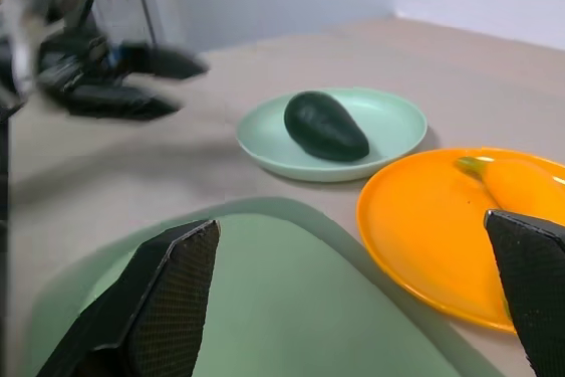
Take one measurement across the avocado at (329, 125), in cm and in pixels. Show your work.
Physical span: about 5.4 cm
Endpoints: (305, 151), (345, 110)
Apparent span = sqrt((345 - 305)^2 + (151 - 110)^2) = 57 px
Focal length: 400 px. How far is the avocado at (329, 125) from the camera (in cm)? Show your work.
Distance = focal length * physical span / apparent span = 400 * 5.4 / 57 = 37.9 cm
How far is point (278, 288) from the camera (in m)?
0.25
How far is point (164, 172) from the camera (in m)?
0.39
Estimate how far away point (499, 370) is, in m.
0.20
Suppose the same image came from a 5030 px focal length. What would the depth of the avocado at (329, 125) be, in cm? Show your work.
Distance = focal length * physical span / apparent span = 5030 * 5.4 / 57 = 476.5 cm
